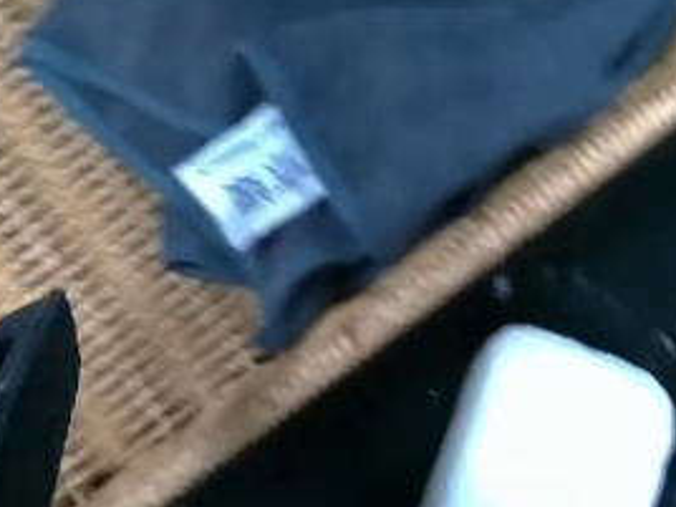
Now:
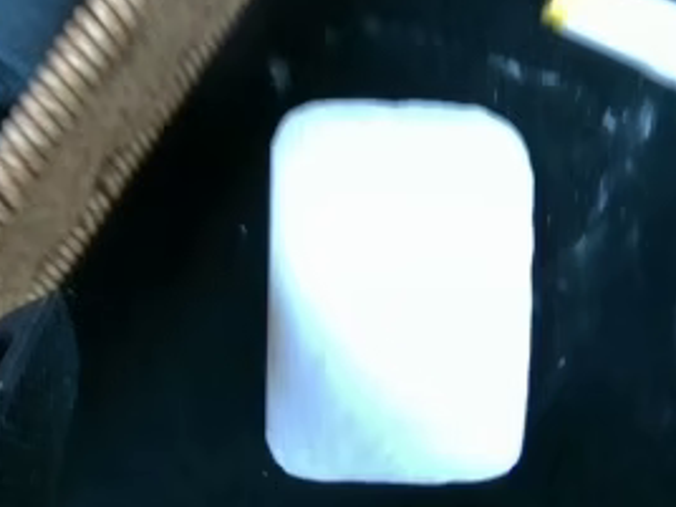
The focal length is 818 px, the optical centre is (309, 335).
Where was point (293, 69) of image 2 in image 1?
[514, 289]
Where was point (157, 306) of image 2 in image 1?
[349, 430]
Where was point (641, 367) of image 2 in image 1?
out of view
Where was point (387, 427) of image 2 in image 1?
out of view
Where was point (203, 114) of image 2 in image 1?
hidden
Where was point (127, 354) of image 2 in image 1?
[312, 459]
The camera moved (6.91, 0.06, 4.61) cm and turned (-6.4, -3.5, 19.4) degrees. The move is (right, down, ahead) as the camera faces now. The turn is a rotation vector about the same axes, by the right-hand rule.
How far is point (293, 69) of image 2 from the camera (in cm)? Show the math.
Match in image 1: (514, 289)
Lens distortion: small
Corrected for the turn = (514, 289) rotated by (6.4, 3.5, -19.4) degrees = (527, 120)
Disparity in x = 527 - 293 = 234 px
Pixels from centre = 527 - 309 = 218 px
Depth = (focal length * move right - pixels from centre * move ahead) / disparity = (818 * 6.91 - 218 * 4.61) / 234 = (5652.38 - 1004.98) / 234 = 4647.4 / 234 = 19.9 cm
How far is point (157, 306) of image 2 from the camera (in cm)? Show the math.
Match in image 1: (349, 430)
Lens distortion: small
Corrected for the turn = (349, 430) rotated by (6.4, 3.5, -19.4) degrees = (412, 313)
Disparity in x = 412 - 157 = 255 px
Pixels from centre = 412 - 309 = 103 px
Depth = (focal length * move right - pixels from centre * move ahead) / disparity = (818 * 6.91 - 103 * 4.61) / 255 = (5652.38 - 474.83) / 255 = 5177.55 / 255 = 20.3 cm
